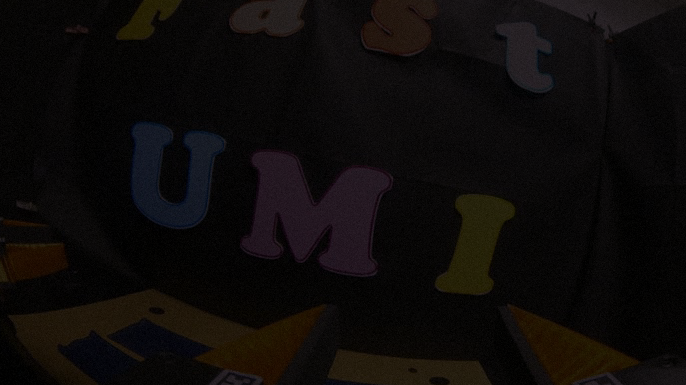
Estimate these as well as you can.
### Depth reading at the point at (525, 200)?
about 66.8 centimetres

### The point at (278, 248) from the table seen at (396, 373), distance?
about 46.5 centimetres

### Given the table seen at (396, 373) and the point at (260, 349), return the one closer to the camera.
the point at (260, 349)

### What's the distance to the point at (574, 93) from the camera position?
about 64.7 centimetres

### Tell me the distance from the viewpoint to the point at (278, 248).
about 75.4 centimetres

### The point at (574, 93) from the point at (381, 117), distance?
about 54.1 centimetres

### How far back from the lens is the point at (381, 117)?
about 71.0 centimetres

